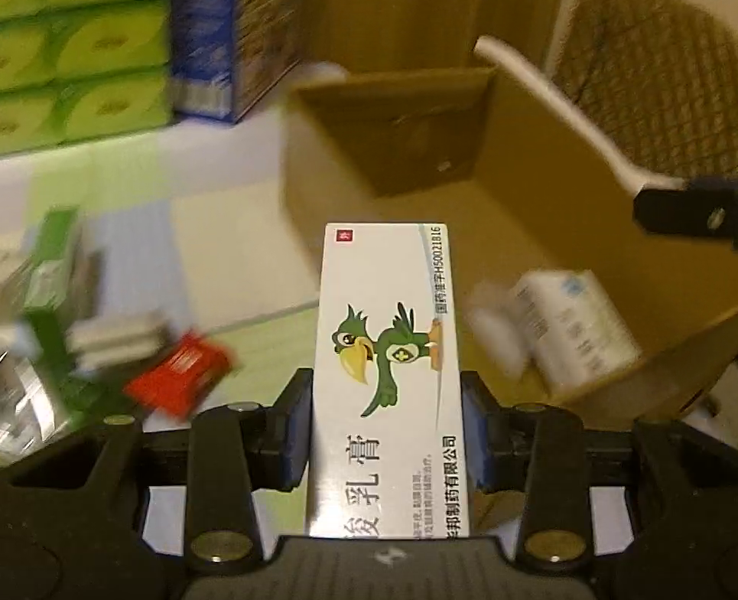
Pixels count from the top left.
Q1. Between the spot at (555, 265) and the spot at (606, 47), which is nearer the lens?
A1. the spot at (555, 265)

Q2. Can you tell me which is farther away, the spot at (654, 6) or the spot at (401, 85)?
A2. the spot at (654, 6)

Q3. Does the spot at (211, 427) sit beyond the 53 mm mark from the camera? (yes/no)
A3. yes

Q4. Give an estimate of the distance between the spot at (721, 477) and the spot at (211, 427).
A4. 86 mm

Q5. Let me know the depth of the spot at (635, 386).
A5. 258 mm

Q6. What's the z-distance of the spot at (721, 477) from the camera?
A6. 75 mm

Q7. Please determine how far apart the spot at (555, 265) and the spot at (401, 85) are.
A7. 211 mm

